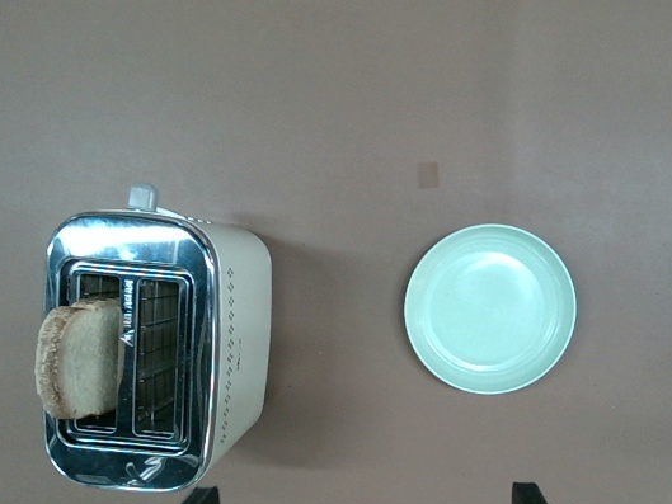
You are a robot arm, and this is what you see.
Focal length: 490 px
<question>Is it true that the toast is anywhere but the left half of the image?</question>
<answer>no</answer>
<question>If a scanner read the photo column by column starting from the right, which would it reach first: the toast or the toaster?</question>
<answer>the toaster</answer>
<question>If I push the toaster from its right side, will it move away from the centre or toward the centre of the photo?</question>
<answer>away from the centre</answer>
